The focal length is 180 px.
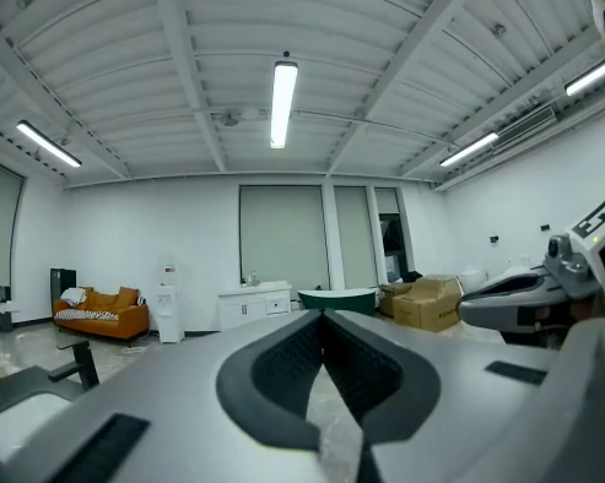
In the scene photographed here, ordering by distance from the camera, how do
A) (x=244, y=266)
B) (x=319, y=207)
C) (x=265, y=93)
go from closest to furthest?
(x=265, y=93) < (x=244, y=266) < (x=319, y=207)

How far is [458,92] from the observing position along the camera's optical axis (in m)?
1.389

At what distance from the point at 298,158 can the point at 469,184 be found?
155.76 inches

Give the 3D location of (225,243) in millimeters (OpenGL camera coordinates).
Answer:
(-1290, -45, -3016)

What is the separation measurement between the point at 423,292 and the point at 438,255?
2156 millimetres

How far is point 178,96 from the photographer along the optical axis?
4.761 ft

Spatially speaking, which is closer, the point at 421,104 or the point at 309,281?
the point at 421,104

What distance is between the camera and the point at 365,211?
3701mm

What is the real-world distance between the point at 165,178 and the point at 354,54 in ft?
11.470

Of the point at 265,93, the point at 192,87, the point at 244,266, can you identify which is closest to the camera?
the point at 192,87

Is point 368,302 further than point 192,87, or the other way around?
point 368,302

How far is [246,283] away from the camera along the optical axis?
2899 millimetres

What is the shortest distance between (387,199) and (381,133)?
5.919 feet

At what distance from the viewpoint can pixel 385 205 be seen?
12.597 ft

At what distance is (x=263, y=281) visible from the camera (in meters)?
3.141

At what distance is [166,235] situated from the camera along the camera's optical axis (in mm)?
2809

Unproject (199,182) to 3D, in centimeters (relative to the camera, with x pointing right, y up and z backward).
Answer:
(-186.6, 102.7, -302.2)

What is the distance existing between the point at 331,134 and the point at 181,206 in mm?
2772

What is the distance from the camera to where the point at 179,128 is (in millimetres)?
1947

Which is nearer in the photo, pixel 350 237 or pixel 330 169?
pixel 330 169

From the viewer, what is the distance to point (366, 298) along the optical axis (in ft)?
8.969

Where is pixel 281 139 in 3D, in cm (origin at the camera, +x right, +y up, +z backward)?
(-26.1, 119.4, -197.4)

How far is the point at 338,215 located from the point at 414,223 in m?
1.824
